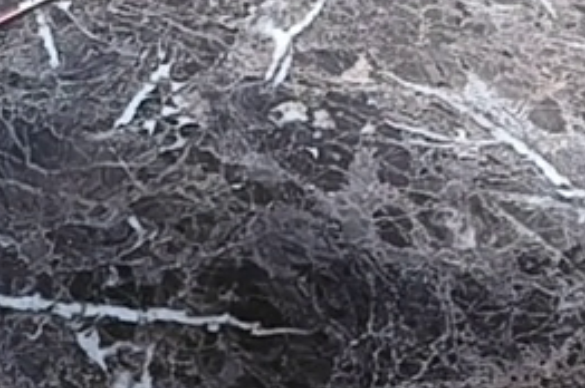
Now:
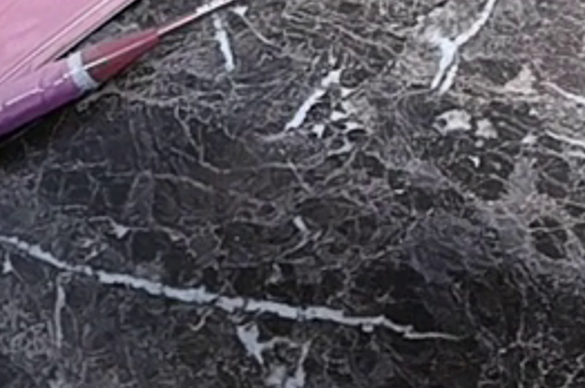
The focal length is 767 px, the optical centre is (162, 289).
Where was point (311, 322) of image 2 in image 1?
[153, 324]
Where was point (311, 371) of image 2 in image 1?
[157, 374]
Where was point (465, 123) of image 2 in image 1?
[302, 115]
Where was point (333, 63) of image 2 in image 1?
[163, 57]
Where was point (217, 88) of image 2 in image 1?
[42, 85]
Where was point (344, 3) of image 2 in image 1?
out of view
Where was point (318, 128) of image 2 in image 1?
[148, 124]
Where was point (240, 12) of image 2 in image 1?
[64, 6]
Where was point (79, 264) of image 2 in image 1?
out of view
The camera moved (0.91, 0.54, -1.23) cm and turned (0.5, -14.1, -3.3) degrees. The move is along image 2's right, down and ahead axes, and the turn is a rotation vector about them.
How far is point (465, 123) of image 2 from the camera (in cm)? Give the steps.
Match in image 1: (302, 115)
Lens distortion: too large to triangulate
Estimated depth ≈ 30.9 cm
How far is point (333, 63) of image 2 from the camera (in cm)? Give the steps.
Match in image 1: (163, 57)
Lens distortion: too large to triangulate
Estimated depth ≈ 35.3 cm
